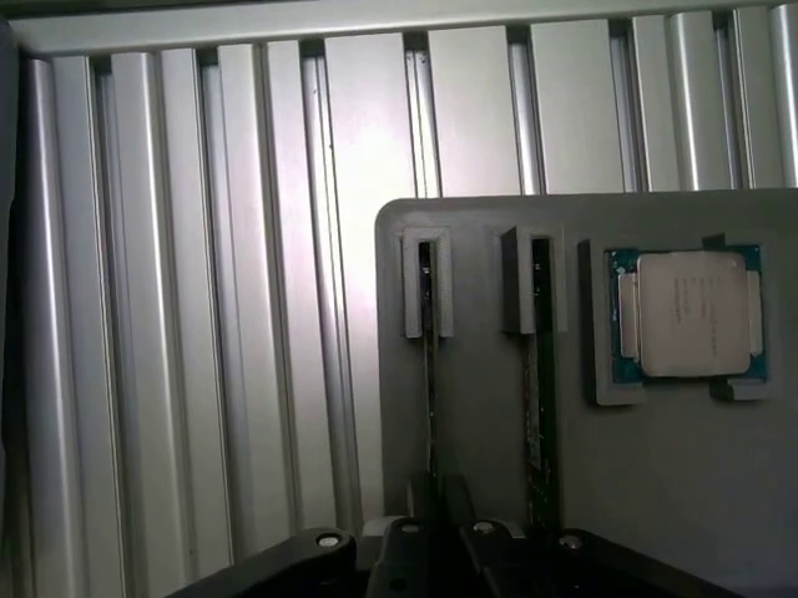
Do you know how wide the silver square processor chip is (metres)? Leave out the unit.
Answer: 0.038
